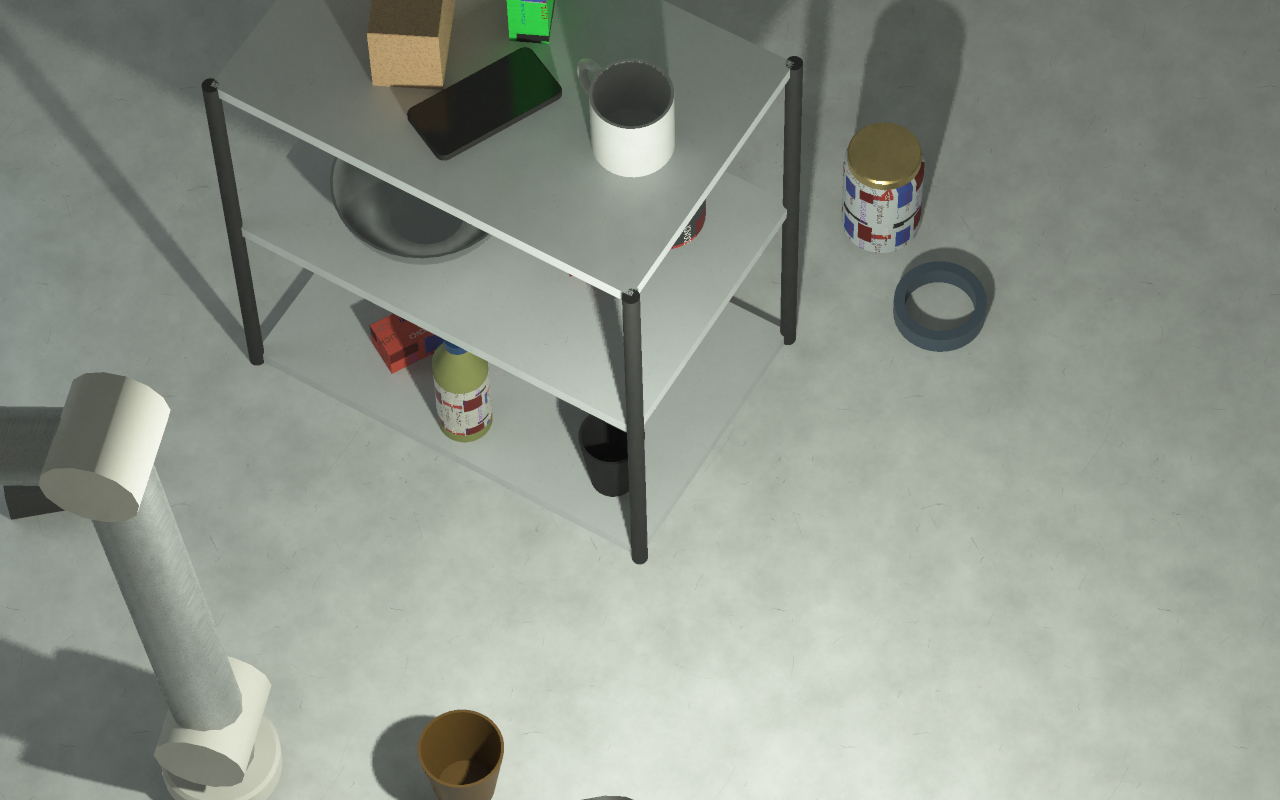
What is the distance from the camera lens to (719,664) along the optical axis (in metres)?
4.671

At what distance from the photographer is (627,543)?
15.508 ft

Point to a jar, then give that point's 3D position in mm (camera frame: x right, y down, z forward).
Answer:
(882, 187), at (257, -225, 4808)

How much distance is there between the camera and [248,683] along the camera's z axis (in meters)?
4.513

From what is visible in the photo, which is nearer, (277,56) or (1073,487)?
(277,56)

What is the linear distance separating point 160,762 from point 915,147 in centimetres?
104.0

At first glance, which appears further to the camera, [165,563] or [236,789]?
[236,789]

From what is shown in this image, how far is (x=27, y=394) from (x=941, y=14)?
110.4 cm

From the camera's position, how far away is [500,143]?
4379mm

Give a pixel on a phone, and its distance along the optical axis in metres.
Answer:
(484, 103), 4.393 metres

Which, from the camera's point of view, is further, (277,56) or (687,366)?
(687,366)

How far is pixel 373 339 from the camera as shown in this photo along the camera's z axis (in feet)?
15.876

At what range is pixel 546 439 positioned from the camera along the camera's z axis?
479.2cm

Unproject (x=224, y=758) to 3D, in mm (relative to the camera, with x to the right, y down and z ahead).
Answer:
(-410, 354, 4480)

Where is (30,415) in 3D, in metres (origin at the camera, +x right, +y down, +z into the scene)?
(-0.549, 0.014, 4.088)

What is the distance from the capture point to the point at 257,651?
468.7 cm

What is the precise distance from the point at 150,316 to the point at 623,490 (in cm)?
56.3

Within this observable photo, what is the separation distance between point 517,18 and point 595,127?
0.160 m

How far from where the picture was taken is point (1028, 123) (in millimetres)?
5003
